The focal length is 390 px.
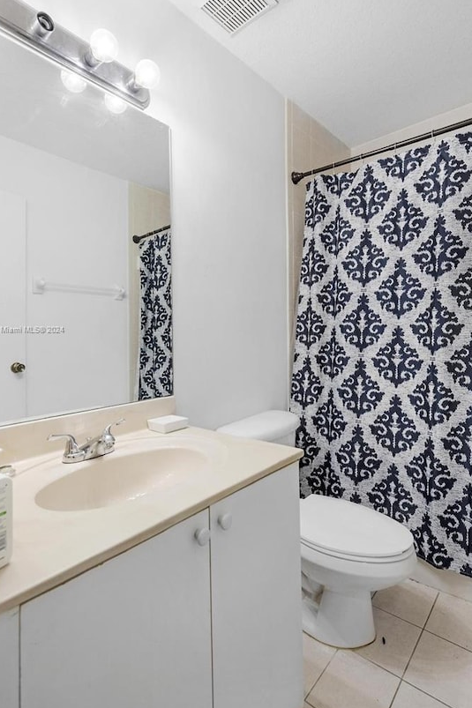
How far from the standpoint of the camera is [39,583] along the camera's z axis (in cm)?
55

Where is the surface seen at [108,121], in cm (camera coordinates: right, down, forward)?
(-39, -72, 117)

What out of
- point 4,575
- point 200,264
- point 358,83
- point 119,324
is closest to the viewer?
point 4,575

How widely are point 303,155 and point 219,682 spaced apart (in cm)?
214

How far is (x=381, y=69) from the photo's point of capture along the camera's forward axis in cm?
169

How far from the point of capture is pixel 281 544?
1.04m

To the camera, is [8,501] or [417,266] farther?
[417,266]

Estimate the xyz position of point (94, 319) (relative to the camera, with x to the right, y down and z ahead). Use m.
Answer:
(-0.43, -0.11, 1.19)

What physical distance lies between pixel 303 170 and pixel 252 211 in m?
0.53

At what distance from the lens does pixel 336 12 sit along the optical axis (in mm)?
1394

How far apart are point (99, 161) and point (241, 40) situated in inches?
34.7

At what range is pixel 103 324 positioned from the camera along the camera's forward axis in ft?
3.96

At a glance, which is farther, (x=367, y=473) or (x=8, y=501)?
(x=367, y=473)

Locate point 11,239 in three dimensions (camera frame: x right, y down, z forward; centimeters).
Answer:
(-57, -29, 98)

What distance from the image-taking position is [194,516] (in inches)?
31.0

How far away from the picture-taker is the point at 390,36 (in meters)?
1.51

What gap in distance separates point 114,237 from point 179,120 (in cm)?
54

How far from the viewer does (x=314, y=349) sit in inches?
77.2

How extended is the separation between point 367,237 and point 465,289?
19.2 inches

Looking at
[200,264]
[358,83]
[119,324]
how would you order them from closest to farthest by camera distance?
[119,324] → [200,264] → [358,83]

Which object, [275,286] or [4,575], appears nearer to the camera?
[4,575]

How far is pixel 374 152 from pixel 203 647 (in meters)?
1.92

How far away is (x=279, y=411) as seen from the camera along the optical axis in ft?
6.13
